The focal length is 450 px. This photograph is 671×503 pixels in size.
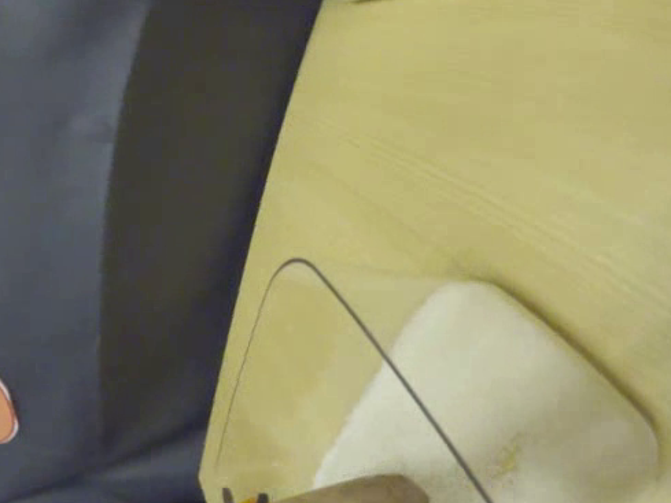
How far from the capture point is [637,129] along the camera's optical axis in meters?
0.193

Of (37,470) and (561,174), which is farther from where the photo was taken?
(37,470)

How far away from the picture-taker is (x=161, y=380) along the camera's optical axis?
2.064 ft

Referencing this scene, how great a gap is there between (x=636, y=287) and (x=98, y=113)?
1.485 feet

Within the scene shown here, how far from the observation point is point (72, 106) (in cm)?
36.5

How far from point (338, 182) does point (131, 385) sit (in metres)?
0.470

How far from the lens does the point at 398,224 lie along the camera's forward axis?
0.347 metres

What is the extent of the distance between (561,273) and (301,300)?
0.280 metres

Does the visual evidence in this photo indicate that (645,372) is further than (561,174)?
No

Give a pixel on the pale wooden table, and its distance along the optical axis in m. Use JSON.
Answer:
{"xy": [582, 137], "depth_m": 0.222}

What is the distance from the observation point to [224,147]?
0.481 metres

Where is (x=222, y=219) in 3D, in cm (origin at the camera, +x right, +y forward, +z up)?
(-13.2, 53.3, 4.7)

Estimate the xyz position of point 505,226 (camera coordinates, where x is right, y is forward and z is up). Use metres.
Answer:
(0.104, 0.264, 0.021)

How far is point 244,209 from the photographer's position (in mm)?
543

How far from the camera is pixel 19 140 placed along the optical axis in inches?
14.10

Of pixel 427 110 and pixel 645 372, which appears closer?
pixel 645 372

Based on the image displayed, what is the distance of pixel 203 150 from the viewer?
46.8cm

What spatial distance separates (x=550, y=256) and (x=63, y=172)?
434 mm
